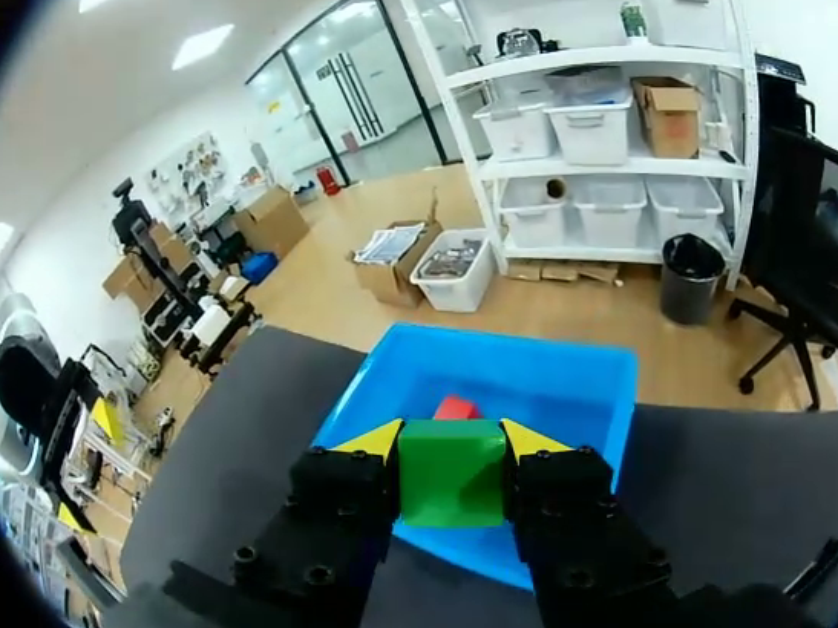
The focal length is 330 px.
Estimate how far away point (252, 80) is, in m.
2.93
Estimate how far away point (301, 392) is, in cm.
38.1
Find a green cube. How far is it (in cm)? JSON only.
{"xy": [454, 472], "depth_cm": 9.2}
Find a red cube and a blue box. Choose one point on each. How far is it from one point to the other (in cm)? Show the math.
Red cube: pixel (457, 406), depth ≈ 26.5 cm
Blue box: pixel (592, 386), depth ≈ 24.4 cm
Gap in the image plane ≈ 11.1 cm
Depth gap = 26.5 − 24.4 = 2.1 cm
Straight-line distance = √(gap in the image plane² + depth gap²) = √(11.1² + 2.1²) = 11.3 cm
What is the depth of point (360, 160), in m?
3.52
